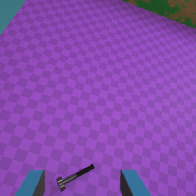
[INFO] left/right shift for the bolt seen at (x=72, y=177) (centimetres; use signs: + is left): 1.1
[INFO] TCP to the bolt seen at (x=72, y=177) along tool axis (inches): 2.1
